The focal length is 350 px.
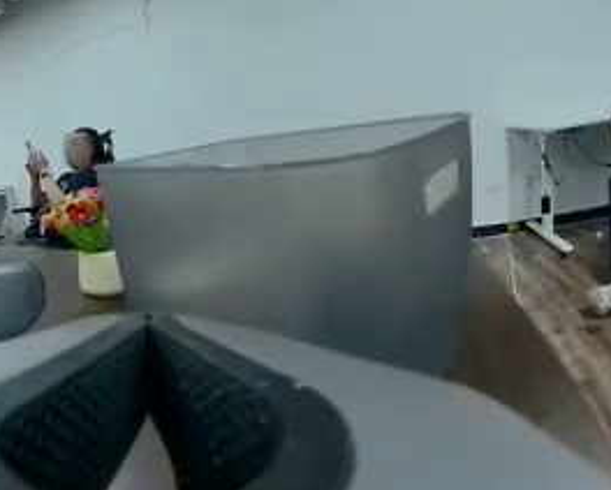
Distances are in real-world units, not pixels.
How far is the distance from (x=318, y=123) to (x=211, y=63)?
96.5 centimetres

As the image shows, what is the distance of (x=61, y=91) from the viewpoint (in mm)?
2586

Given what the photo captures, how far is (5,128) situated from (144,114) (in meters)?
1.99

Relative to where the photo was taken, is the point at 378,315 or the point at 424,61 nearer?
the point at 378,315

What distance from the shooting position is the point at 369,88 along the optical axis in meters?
2.45

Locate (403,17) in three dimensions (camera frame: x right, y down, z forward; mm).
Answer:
(807, -1504, 2250)

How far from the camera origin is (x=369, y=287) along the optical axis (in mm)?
192

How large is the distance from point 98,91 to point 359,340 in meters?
3.32

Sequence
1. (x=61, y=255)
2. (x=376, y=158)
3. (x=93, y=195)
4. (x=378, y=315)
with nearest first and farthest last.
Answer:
(x=376, y=158) < (x=378, y=315) < (x=93, y=195) < (x=61, y=255)

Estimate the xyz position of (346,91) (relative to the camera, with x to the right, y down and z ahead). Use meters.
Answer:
(0.343, -1.068, 2.465)

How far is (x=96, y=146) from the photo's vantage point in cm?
166.3

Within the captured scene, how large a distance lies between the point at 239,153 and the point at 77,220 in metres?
0.28

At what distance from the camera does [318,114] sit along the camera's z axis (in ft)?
8.32

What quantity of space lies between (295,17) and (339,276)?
2.69 meters

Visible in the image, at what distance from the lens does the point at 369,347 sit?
20.8 cm

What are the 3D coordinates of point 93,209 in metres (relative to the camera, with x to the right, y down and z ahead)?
(-0.329, -0.044, 0.487)

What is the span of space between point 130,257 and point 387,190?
26.9 centimetres

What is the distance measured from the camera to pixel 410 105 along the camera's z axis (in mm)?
2461

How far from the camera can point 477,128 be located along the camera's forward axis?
2.47 meters

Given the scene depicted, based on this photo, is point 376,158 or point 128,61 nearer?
point 376,158

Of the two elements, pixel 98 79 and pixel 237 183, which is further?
pixel 98 79

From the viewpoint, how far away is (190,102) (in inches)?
100.87

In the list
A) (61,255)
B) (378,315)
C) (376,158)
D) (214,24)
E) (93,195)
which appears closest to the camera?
(376,158)
